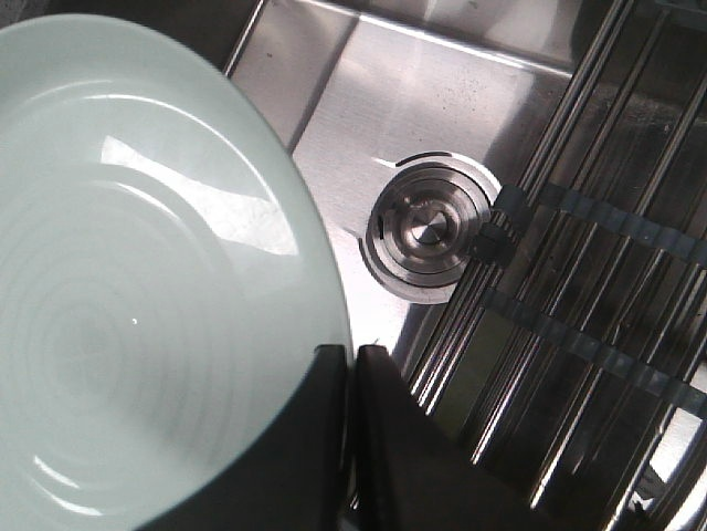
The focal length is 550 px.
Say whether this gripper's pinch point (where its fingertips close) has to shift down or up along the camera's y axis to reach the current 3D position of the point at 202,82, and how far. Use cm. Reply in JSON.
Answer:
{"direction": "up", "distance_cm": 7.0}

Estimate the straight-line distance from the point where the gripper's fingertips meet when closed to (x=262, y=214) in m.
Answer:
0.05

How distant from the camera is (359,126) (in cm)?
54.2

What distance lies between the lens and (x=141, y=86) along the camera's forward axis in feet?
0.52

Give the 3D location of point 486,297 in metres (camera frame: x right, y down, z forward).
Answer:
(0.071, 0.025, 0.292)

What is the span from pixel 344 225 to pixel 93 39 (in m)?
0.40

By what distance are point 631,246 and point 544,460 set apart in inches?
6.04

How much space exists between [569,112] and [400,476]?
0.873 feet

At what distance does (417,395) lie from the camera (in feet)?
0.96

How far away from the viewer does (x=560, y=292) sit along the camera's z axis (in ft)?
0.95

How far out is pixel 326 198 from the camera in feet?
1.78

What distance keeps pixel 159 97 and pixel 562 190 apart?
0.23 meters

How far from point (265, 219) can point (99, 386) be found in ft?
0.26

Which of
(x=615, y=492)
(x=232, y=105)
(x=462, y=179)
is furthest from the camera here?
(x=462, y=179)

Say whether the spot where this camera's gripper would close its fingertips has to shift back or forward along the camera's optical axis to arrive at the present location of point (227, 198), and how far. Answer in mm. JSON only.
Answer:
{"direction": "forward", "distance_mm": 36}

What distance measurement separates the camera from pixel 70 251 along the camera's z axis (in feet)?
0.56

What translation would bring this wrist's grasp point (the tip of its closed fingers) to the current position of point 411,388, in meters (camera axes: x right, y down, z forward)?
(0.033, 0.049, 0.188)

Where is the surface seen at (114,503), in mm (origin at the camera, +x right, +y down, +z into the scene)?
(-71, 76, 163)

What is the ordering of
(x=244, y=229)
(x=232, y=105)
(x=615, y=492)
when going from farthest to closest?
(x=615, y=492), (x=244, y=229), (x=232, y=105)

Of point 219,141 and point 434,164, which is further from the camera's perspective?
point 434,164

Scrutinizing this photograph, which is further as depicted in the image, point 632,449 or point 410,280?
point 410,280

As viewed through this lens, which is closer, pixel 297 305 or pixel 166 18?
pixel 297 305

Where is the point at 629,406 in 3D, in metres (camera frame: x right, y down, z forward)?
(0.167, 0.095, 0.332)

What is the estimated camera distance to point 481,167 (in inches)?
19.21

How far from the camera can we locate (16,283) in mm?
176

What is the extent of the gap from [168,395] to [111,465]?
0.096ft

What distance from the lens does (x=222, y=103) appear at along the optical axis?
131mm
